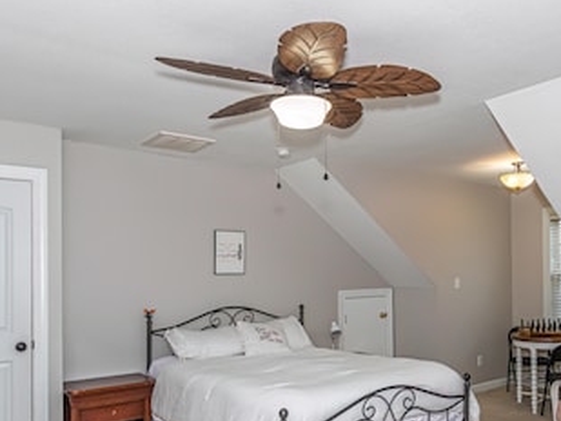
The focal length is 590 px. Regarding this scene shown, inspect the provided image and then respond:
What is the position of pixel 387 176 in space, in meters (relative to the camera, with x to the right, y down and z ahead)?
(1.07, -0.33, 5.74)

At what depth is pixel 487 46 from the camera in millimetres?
2805

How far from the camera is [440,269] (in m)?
6.31

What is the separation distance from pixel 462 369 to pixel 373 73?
16.5 feet

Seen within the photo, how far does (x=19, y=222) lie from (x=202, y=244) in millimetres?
1559

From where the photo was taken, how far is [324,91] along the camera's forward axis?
2735 millimetres

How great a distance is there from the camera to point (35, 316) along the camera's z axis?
14.3 ft

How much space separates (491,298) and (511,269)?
560 mm

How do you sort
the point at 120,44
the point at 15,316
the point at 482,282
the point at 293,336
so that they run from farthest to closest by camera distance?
the point at 482,282
the point at 293,336
the point at 15,316
the point at 120,44

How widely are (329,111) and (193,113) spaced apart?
1533 millimetres

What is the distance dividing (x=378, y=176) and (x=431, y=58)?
273 centimetres

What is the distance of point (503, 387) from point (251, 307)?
343cm

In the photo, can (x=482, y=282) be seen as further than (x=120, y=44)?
Yes

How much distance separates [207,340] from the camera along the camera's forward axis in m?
4.86

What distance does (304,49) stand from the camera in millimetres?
2273

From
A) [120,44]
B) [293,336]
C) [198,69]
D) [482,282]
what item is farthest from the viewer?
[482,282]

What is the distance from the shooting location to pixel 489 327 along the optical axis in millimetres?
6789

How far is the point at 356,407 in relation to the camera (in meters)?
3.51

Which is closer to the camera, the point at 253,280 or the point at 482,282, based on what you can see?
the point at 253,280

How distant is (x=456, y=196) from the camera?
6.44m

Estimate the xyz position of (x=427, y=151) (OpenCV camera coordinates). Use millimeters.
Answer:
(1283, -507, 5016)

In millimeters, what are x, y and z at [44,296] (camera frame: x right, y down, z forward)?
(-1651, 630, 4398)

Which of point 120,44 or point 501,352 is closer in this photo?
point 120,44
